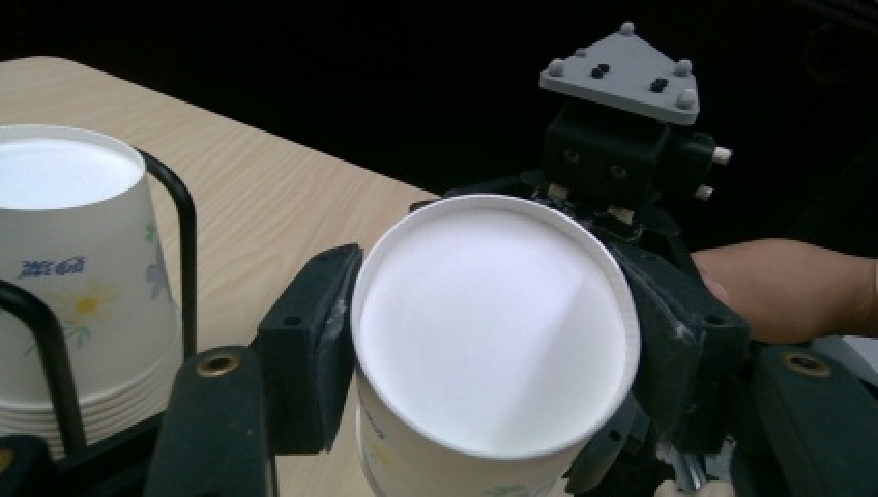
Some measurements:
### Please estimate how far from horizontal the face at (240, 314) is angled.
0 degrees

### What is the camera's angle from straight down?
56 degrees

